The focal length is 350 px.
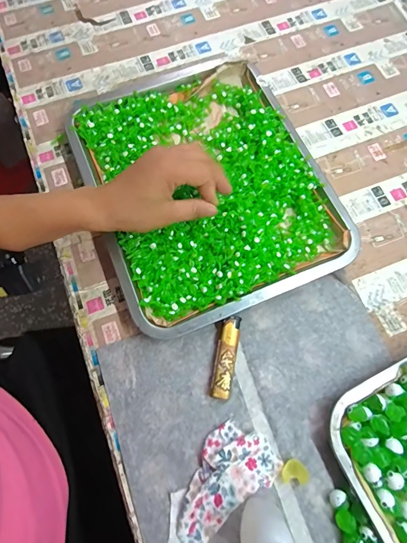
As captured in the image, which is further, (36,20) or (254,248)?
(36,20)

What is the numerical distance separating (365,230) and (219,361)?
0.755ft

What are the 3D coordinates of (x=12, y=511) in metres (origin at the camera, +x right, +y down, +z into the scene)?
(-0.173, 0.214, 0.326)

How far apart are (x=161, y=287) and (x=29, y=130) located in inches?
10.82

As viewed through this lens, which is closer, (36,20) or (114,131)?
(114,131)

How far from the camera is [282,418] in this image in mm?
359

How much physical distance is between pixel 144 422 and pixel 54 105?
1.316 ft

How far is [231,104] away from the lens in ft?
1.450

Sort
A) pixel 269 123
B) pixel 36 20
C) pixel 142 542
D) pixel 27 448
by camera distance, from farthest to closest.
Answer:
pixel 36 20 → pixel 269 123 → pixel 27 448 → pixel 142 542

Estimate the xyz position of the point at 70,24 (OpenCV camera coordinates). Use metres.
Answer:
(-0.197, -0.367, 0.475)

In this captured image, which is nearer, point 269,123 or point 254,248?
point 254,248

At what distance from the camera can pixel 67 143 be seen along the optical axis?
1.373ft

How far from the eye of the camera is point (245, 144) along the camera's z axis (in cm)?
41.6

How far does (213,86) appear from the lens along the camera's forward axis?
17.59 inches

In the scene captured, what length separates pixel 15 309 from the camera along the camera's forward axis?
1.010 metres

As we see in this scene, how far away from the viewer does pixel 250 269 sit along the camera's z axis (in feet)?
1.207

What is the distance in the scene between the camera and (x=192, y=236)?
1.264 feet

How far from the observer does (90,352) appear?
0.359 meters

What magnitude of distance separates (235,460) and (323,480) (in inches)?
3.43

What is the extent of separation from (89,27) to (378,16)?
431 millimetres

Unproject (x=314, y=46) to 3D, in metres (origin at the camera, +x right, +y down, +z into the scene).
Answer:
(0.161, -0.327, 0.488)

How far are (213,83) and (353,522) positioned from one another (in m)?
0.495

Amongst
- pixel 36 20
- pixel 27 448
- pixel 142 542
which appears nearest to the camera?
pixel 142 542
